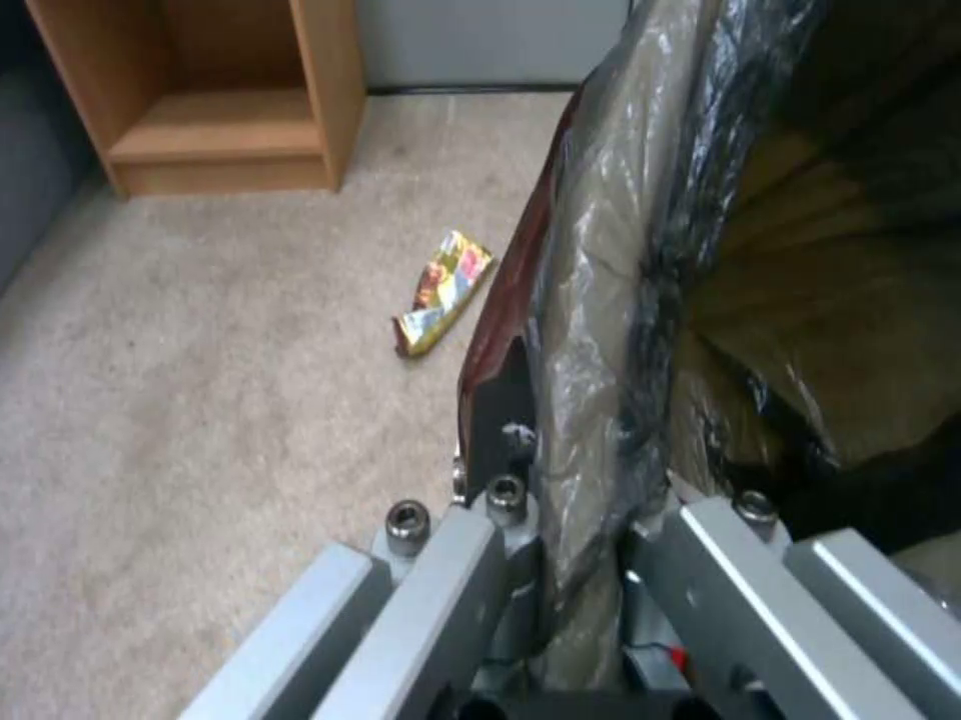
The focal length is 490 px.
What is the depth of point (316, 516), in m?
0.513
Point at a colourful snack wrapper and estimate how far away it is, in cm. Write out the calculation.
Location: (458, 266)
Edge pixels: (399, 354), (474, 243)
Size in the image = sqrt((474 - 399)**2 + (354 - 243)**2) = 134 px
Actual size ~ 18.2 cm
Distance = focal length * actual size / size in the image = 490 * 18.2 / 134 = 66.6 cm
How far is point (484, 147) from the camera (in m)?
0.946
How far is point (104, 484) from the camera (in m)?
0.541
